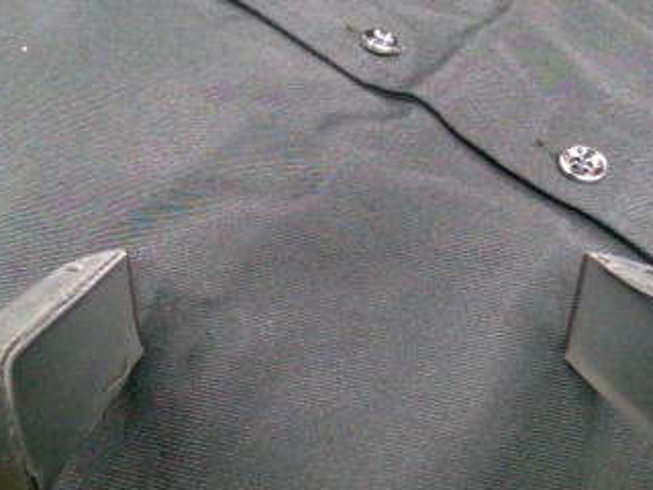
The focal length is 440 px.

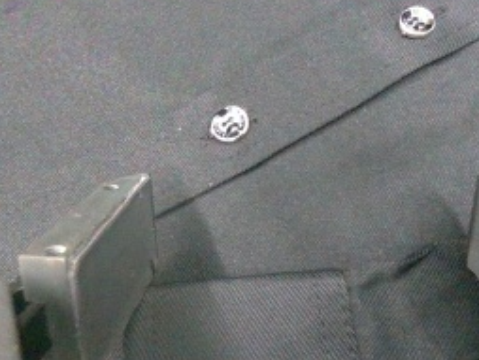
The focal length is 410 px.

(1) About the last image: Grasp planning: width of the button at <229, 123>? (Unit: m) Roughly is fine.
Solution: Close to 0.01 m.
